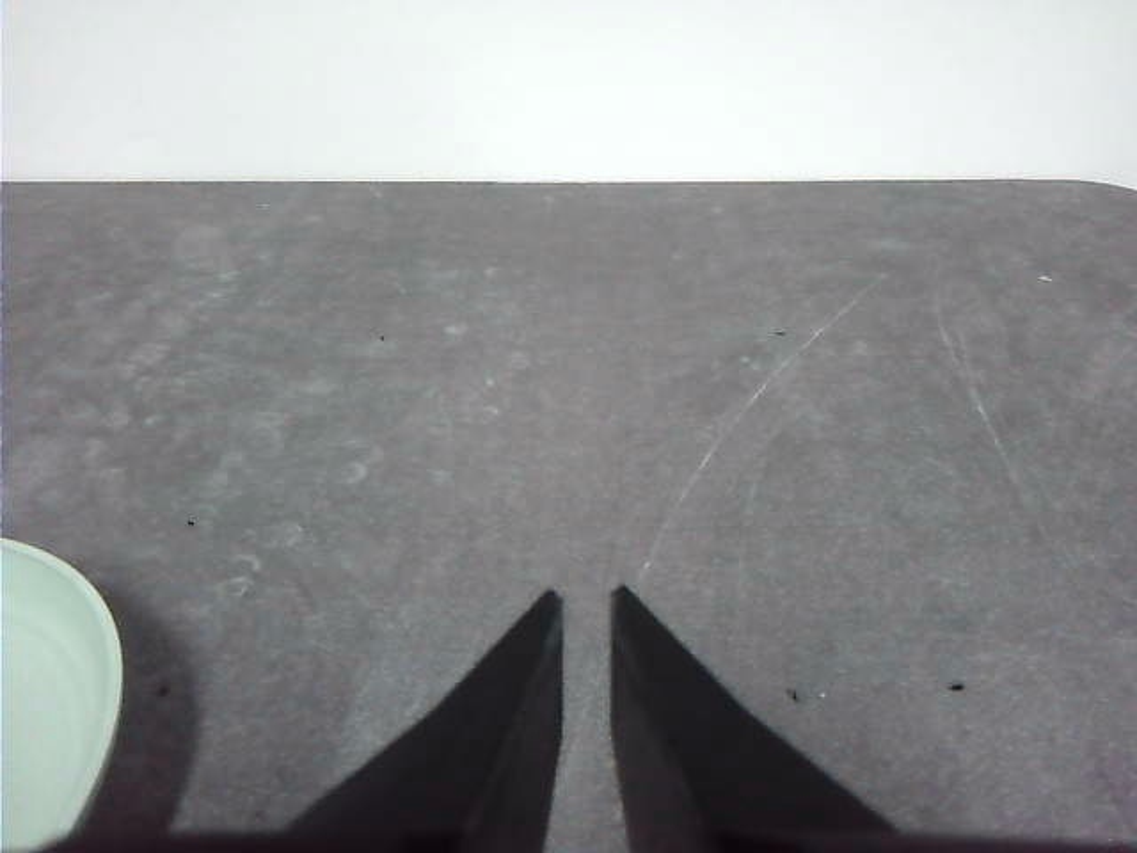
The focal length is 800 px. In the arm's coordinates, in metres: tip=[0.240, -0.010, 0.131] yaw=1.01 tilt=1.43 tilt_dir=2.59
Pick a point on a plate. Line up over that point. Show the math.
Plate: pixel (52, 693)
Where the gripper would land: below the image
Offset right in the image ≈ -0.164 m
Offset up in the image ≈ 0.078 m
Image right, in the arm's axes = (cos(yaw), sin(yaw)) = (cos(1.01), sin(1.01)) = (0.532, 0.847)
Image up, in the arm's axes = (-sin(yaw), cos(yaw)) = (-0.847, 0.532)
Move = offset right · image right + offset up · image up = -0.164 · (0.532, 0.847) + 0.078 · (-0.847, 0.532) = (-0.153, -0.097) m
New position = tip + move = (0.240, -0.010) + (-0.153, -0.097) = (0.087, -0.107) m
Distance to move = √((-0.153)² + (-0.097)²) = 0.181 m
Lined up to begin with (within 0.02 m)? 0.181 ≥ 0.02, so no
